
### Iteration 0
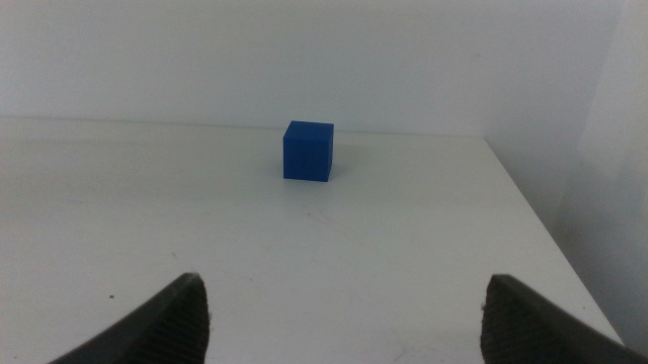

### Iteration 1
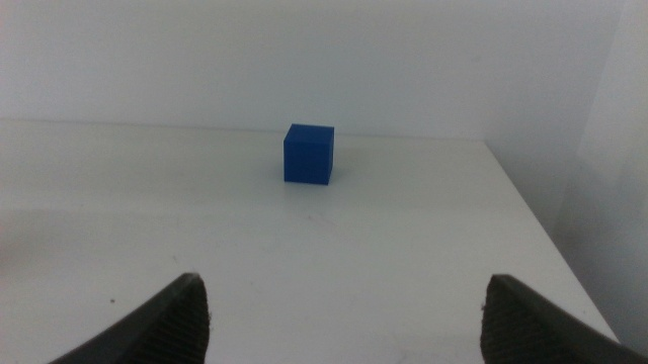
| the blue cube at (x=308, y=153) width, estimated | 5.2 cm |
